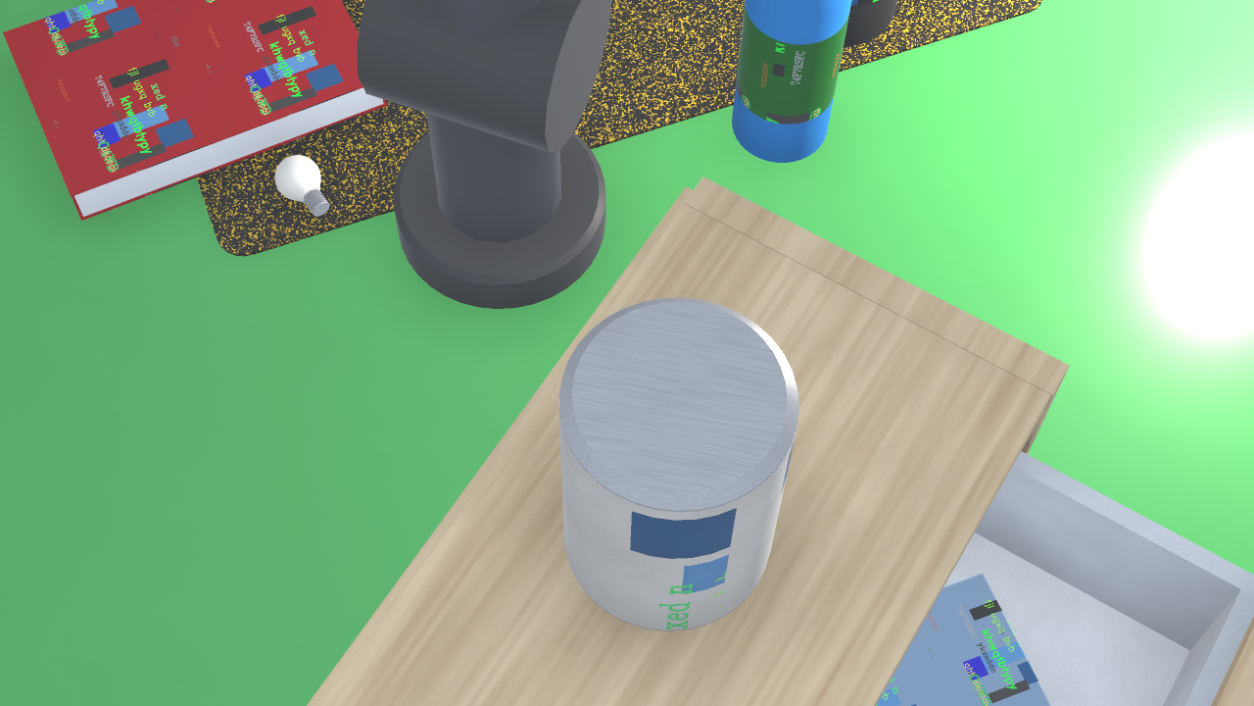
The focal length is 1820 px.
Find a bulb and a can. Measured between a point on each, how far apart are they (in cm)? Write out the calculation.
Bulb: pixel (302, 182), depth ≈ 108.2 cm
Can: pixel (674, 460), depth ≈ 54.6 cm
Difference across the image ≈ 24.7 cm
Depth difference = 108.2 - 54.6 = 53.6 cm
Total distance = √(difference across the image² + depth difference²) = √(24.7² + 53.6²) = 59.0 cm
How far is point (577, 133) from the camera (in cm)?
113.0
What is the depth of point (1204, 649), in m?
0.69
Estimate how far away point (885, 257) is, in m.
1.09
